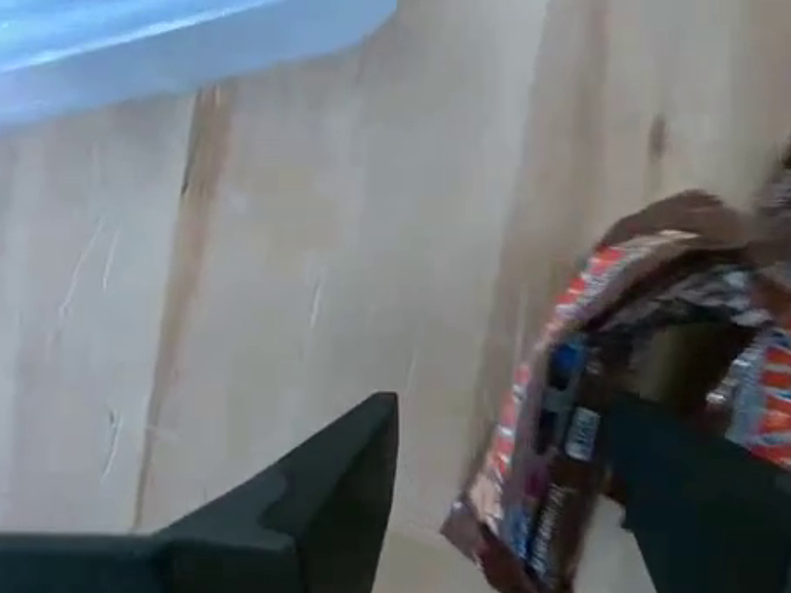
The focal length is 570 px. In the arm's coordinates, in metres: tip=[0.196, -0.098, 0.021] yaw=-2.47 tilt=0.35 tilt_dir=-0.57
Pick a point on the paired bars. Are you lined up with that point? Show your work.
Paired bars: at (586, 418)
Going straight down, the gripper lands at: (501, 418)
Error right in the picture: about 0.016 m
Error up in the picture: about 0.000 m
Picture right, in the arm's axes = (cos(yaw), sin(yaw)) = (cos(-2.47), sin(-2.47)) = (-0.783, -0.622)
Picture up, in the arm's axes = (-sin(yaw), cos(yaw)) = (0.622, -0.783)
Move = error right * picture right + error up * picture up = 0.016 * (-0.783, -0.622) + 0.000 * (0.622, -0.783) = (-0.013, -0.010) m
Goal = tip + move = (0.196, -0.098) + (-0.013, -0.010) = (0.183, -0.108) m
Distance to move = sqrt((-0.013)^2 + (-0.010)^2) = 0.016 m
Lined up (within 0.02 m)? 0.016 < 0.02, so yes
